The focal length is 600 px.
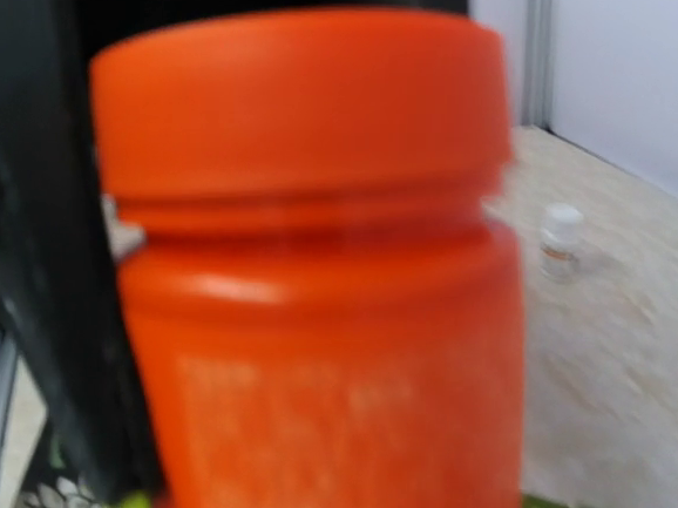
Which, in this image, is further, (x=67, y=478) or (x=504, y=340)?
(x=67, y=478)

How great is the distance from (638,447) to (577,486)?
0.177ft

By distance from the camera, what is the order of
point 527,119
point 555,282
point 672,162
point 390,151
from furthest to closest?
point 527,119 > point 672,162 > point 555,282 > point 390,151

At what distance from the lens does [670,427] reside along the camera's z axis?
0.348 meters

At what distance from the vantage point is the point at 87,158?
62 mm

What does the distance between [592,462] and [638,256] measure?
27.7 cm

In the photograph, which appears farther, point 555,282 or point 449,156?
point 555,282

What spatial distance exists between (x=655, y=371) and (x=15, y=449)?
443mm

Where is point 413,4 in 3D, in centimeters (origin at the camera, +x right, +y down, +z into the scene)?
(1.2, -4.1, 9.3)

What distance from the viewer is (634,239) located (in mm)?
566

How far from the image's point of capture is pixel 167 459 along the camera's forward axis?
6.1cm

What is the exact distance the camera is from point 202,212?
0.053 m

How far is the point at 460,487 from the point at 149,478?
3.4 centimetres

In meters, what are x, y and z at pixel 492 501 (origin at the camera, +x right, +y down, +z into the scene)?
(0.018, 0.029, 0.066)

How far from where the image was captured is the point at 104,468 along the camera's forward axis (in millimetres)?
60

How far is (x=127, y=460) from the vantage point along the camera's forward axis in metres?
0.061

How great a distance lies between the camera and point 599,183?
69.4 cm

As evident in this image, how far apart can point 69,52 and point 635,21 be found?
805 millimetres

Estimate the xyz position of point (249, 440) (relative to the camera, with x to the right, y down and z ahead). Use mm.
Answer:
(-8, 18, 55)

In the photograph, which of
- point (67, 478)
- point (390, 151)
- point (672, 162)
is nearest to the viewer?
point (390, 151)

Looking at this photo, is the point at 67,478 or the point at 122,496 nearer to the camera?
the point at 122,496

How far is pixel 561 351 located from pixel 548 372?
0.027 meters

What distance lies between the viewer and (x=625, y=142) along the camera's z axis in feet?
2.516
